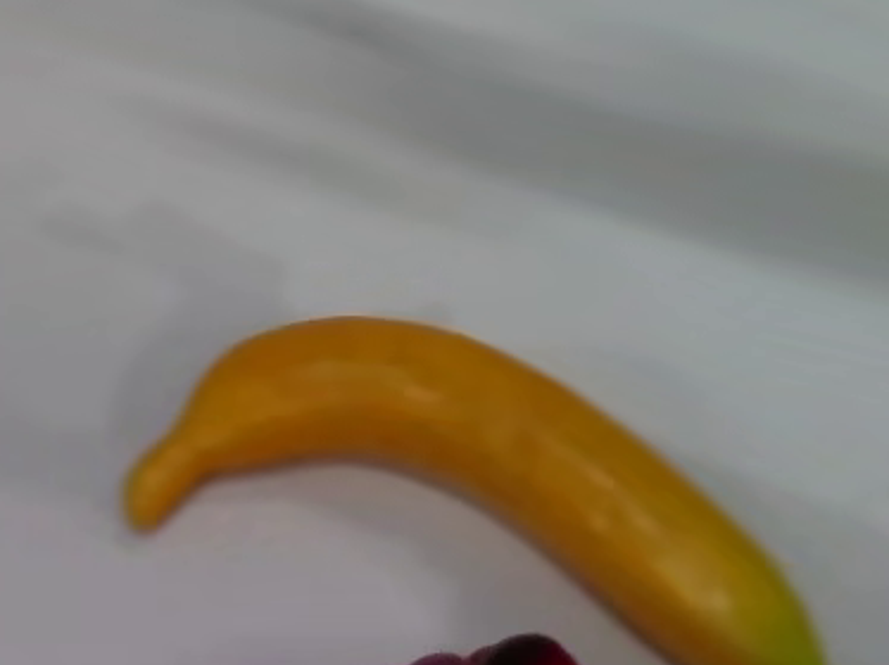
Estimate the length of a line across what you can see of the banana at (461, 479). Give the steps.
Actual span ≈ 16.0 cm
Edges: (188, 399), (785, 576)
Apparent span = √((785 - 188)² + (576 - 399)²) = 623 px
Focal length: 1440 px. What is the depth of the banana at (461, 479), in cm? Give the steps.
Distance from the camera = focal length · actual span / apparent span = 1440 · 16.0 / 623 = 37.0 cm
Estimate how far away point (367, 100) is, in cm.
50.5
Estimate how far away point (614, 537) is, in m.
0.365
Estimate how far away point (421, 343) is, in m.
0.400
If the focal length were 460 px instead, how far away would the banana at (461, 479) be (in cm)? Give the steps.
Distance from the camera = focal length · actual span / apparent span = 460 · 16.0 / 623 = 11.8 cm
